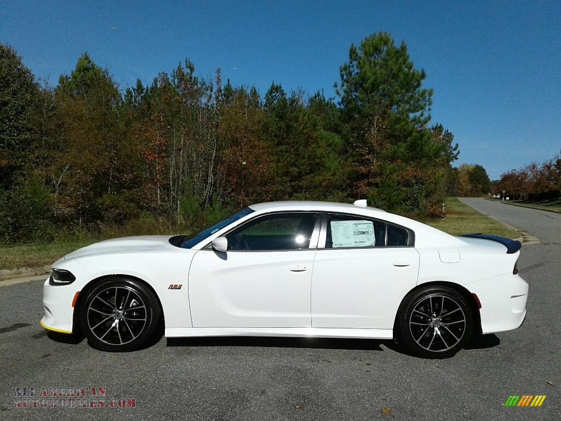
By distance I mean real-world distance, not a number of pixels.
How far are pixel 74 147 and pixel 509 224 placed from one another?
20960 millimetres

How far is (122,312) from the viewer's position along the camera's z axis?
11.9 ft

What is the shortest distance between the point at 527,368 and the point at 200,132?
15.2m

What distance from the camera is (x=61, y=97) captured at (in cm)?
1906

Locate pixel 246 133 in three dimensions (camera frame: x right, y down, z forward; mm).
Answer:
(-1531, -3443, 17172)

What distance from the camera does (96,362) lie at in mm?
3453

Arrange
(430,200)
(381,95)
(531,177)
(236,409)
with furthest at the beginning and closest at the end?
(531,177) > (430,200) > (381,95) > (236,409)

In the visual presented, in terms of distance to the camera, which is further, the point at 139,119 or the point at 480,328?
the point at 139,119

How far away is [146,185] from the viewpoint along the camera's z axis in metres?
16.8

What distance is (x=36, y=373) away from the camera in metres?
3.24

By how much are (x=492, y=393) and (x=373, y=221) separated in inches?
69.4

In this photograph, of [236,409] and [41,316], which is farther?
[41,316]

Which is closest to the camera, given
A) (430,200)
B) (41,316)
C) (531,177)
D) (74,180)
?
(41,316)

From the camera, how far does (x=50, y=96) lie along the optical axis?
17.9m

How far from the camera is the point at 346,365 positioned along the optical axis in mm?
3521

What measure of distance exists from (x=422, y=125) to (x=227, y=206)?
1070 cm

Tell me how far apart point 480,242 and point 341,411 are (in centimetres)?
248

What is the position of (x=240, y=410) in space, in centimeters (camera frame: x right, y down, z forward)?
(-28, 141, 271)

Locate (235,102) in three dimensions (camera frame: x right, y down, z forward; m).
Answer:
(-2.67, -6.40, 22.70)

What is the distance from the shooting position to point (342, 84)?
63.9 feet

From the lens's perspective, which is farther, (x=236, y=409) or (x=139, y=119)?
(x=139, y=119)

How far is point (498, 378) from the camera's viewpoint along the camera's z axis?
331 centimetres

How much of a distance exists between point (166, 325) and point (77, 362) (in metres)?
0.81
